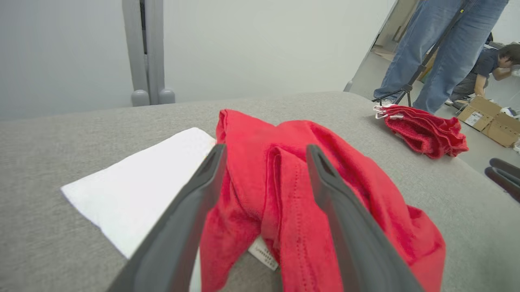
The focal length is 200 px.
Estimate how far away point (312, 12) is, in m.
0.645
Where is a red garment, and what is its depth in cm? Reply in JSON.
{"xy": [430, 133], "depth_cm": 35.0}
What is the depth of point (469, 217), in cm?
26.8
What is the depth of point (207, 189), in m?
0.076
